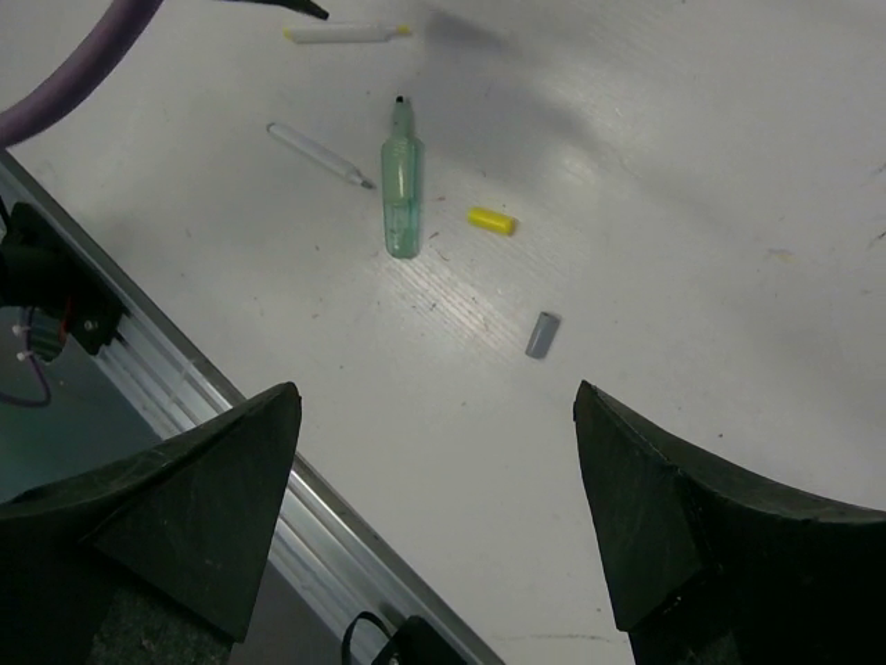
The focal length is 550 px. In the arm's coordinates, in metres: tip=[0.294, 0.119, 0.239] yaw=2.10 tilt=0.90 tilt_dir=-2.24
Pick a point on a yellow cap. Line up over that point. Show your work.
Yellow cap: at (490, 220)
Going straight down, the gripper lands at: (595, 339)
Error right in the image ≈ -0.070 m
Error up in the image ≈ 0.079 m
Image right, in the arm's axes = (cos(yaw), sin(yaw)) = (cos(2.10), sin(2.10)) = (-0.505, 0.863)
Image up, in the arm's axes = (-sin(yaw), cos(yaw)) = (-0.863, -0.505)
Move = error right × image right + error up × image up = -0.070 × (-0.505, 0.863) + 0.079 × (-0.863, -0.505) = (-0.033, -0.100) m
New position = tip + move = (0.294, 0.119) + (-0.033, -0.100) = (0.261, 0.019) m
Length of the move = √((-0.033)² + (-0.100)²) = 0.105 m
Already lined up (within 0.02 m)? 0.105 ≥ 0.02, so no
